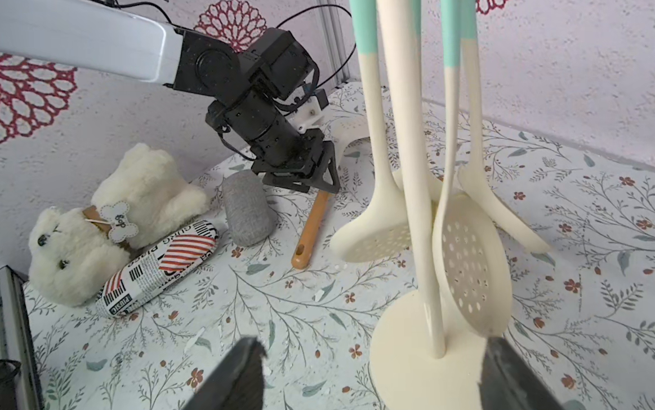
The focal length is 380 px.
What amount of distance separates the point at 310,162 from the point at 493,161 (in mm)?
304

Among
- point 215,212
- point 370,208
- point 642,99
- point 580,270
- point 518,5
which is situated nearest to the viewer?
point 370,208

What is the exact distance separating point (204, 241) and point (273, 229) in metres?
0.098

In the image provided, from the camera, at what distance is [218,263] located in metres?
0.589

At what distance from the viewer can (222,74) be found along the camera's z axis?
402 millimetres

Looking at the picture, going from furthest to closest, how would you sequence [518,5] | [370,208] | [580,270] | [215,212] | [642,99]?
[215,212]
[518,5]
[642,99]
[580,270]
[370,208]

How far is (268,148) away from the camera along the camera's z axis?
47.4 centimetres

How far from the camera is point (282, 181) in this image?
1.762ft

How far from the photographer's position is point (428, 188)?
0.879 feet

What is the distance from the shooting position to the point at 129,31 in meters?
0.343

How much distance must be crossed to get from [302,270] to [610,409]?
1.167ft

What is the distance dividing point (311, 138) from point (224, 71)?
15.0cm

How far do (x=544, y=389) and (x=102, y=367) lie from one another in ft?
1.821

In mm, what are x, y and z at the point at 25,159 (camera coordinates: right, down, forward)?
(-479, -74, 665)

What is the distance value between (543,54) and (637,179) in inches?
8.80

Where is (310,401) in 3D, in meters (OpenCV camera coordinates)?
(-0.013, 0.180, 0.418)

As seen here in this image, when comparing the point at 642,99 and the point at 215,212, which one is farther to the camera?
the point at 215,212

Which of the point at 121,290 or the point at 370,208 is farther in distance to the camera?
the point at 121,290

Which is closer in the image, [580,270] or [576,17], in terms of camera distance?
[580,270]

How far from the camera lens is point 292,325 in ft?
1.587

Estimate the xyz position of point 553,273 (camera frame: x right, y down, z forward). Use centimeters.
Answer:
(26.6, 7.4, 43.0)

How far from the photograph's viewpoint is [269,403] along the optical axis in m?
0.429

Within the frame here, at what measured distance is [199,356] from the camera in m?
0.491
